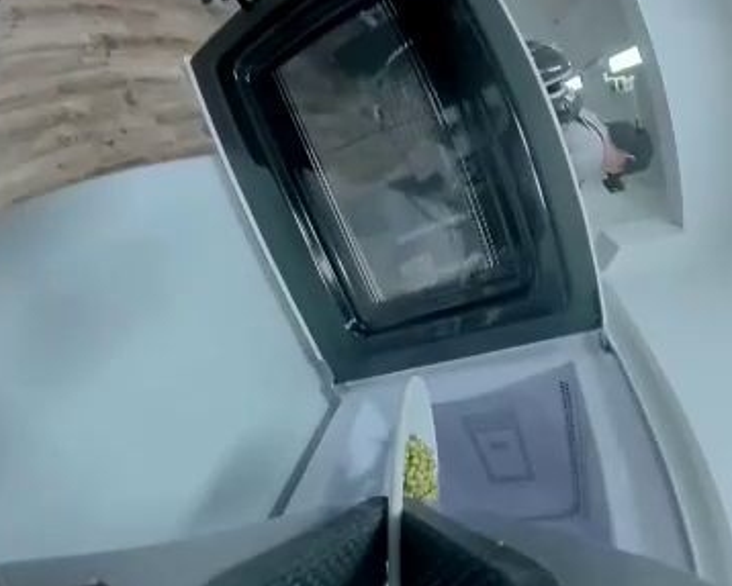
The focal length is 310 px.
Need the farther of the point at (536, 493) and the point at (168, 468) from the camera. Reply in plain English. Probably the point at (536, 493).
distance from camera to the point at (356, 150)? (Unit: mm) Reply in plain English. 235 millimetres, roughly.
Could you tell me how far apart the point at (268, 393) and the point at (401, 272) really are? (Unit: mm) Reply in plain English. 148 millimetres
Is the point at (338, 415) nearer than 400 millimetres to the camera or not? True or false? True
how far away is the point at (277, 429) from the camera in this shot
(Unit: mm) Reply in plain English. I'd estimate 237 millimetres.
What's the distance from my viewpoint to the point at (401, 272)? (Unit: mm) Reply in plain English. The depth is 250 millimetres.
Between the point at (536, 493) and the point at (356, 150), what's the distance? (Unit: mm) Reply in plain English. They're about 416 millimetres apart.
